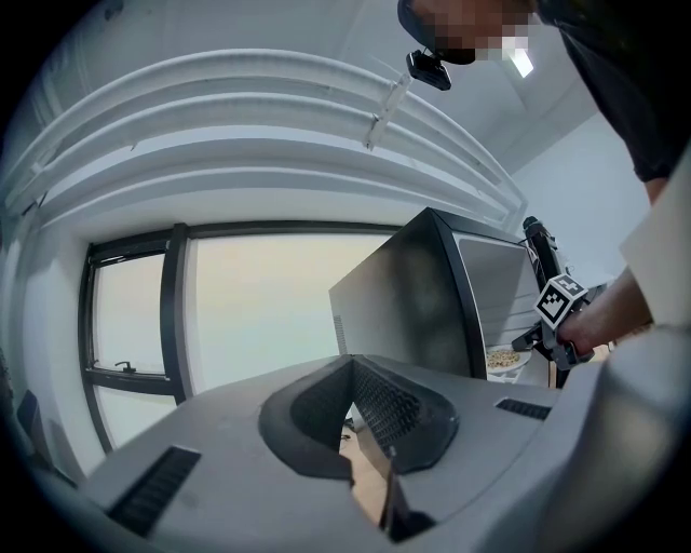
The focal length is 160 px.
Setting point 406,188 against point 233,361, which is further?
point 406,188

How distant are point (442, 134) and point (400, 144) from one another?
0.294 meters

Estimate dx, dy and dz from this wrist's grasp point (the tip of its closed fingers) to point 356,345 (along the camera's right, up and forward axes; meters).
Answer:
(0.009, -0.075, 0.178)

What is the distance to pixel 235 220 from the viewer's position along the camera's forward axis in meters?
0.849

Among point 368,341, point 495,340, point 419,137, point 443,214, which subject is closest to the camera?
point 443,214

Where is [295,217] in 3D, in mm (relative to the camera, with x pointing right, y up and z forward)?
(-333, 369, 976)

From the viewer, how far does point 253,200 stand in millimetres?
735

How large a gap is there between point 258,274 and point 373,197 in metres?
0.816

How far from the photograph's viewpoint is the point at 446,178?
1.134 meters

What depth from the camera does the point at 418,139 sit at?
74.9 cm

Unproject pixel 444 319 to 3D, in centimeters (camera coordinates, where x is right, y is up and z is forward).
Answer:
(8.0, -3.6, 12.2)

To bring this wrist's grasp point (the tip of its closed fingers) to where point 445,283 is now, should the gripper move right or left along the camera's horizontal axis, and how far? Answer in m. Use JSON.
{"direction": "right", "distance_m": 0.071}

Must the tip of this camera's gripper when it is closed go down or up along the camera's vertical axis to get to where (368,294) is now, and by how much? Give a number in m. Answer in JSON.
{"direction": "up", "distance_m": 0.026}

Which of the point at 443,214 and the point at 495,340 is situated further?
the point at 495,340

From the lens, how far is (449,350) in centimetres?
11.6

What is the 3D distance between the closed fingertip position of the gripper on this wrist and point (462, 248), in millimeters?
154

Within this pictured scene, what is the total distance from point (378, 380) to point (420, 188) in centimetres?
145.2

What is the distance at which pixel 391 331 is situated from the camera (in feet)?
0.622

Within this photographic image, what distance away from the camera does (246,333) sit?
2.445 feet

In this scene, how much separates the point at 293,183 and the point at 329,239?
0.440 m

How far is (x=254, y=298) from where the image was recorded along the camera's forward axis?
2.661 feet

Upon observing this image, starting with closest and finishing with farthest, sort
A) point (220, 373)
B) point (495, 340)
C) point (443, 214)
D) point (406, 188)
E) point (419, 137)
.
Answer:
point (443, 214), point (495, 340), point (220, 373), point (419, 137), point (406, 188)

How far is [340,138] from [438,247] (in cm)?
91.8

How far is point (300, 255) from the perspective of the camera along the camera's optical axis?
983mm

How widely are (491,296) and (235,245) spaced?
1199mm

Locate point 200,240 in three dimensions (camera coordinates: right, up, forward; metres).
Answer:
(-0.895, 0.215, 0.780)

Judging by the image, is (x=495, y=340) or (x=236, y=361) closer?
(x=495, y=340)
